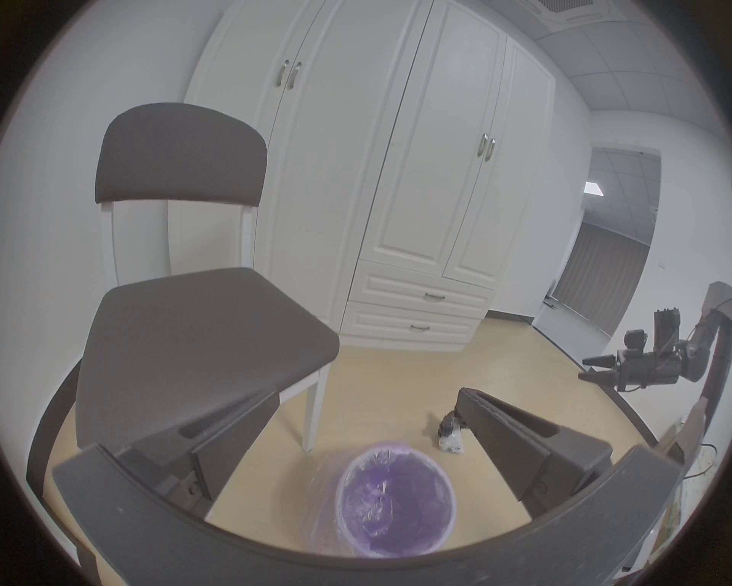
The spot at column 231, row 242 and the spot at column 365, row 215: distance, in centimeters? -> 51.3cm
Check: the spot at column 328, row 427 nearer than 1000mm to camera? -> Yes
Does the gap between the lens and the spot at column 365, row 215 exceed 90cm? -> No
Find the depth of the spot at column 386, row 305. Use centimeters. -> 88.2cm
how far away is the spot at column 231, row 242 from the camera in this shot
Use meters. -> 0.640m
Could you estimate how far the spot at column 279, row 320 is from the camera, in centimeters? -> 31.5cm
